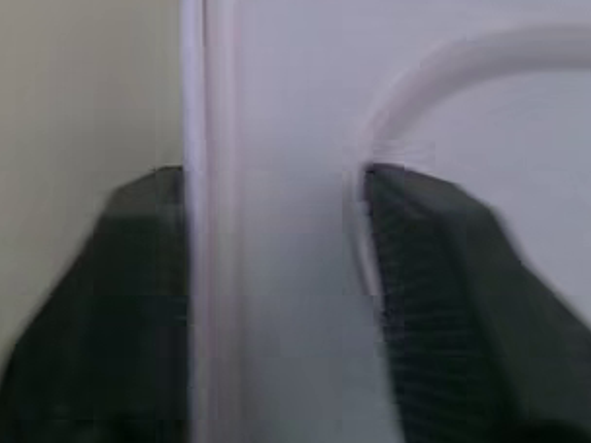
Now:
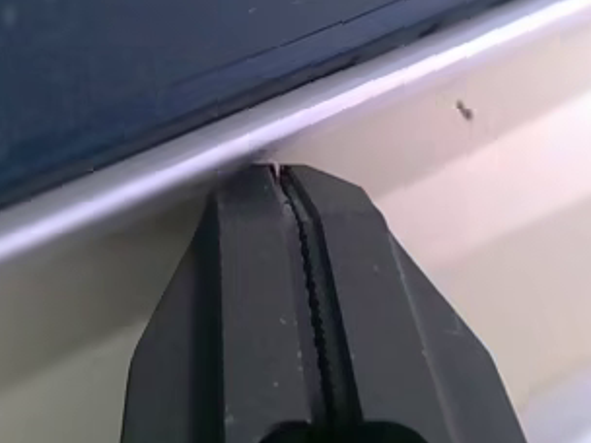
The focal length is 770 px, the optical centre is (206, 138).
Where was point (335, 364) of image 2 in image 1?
on the gripper
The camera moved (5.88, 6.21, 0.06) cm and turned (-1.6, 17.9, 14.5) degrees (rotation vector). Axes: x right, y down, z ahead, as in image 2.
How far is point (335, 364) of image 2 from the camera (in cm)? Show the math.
In image 1: it moves with the camera, so can't triangulate
Depth by eye ≈ 6.3 cm
